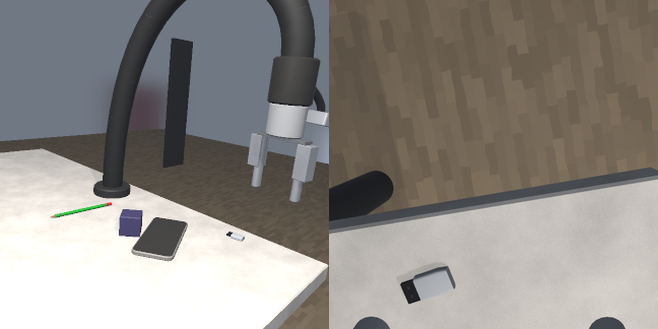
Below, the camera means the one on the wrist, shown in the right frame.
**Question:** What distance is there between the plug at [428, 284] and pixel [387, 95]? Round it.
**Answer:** About 79 cm.

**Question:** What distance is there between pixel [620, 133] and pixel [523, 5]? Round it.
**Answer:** About 39 cm.

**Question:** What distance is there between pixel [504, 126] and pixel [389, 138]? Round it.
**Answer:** About 30 cm.

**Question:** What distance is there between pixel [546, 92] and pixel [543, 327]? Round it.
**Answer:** About 74 cm.

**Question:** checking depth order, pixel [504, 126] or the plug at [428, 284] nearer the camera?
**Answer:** The plug at [428, 284].

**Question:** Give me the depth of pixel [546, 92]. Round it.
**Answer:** About 91 cm.

